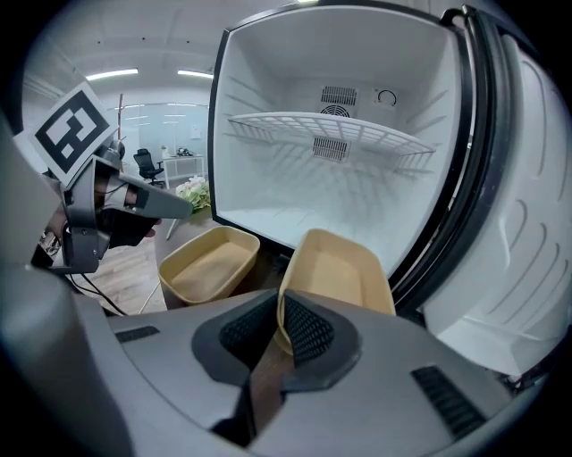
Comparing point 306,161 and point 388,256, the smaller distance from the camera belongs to point 388,256.
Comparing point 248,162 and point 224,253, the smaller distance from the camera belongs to point 224,253.
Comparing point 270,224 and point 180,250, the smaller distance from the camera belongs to point 180,250.
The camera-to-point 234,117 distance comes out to 8.4 inches.
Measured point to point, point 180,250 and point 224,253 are 3.4 inches apart.
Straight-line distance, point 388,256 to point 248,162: 14.7 inches.
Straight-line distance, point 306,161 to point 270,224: 8.7 inches.
